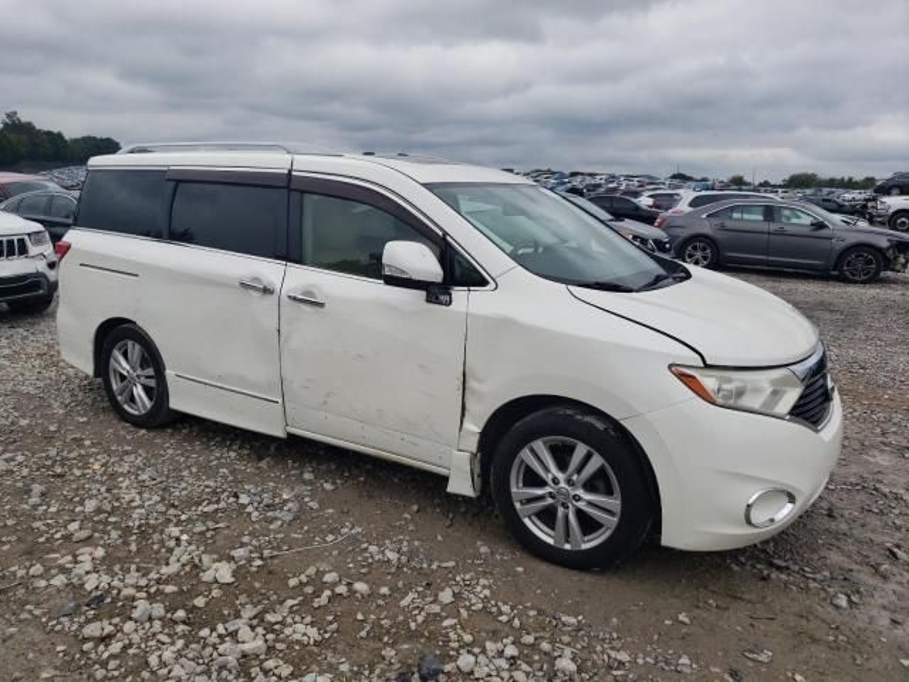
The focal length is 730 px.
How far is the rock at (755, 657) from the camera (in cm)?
280.7
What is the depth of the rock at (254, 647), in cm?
278.1
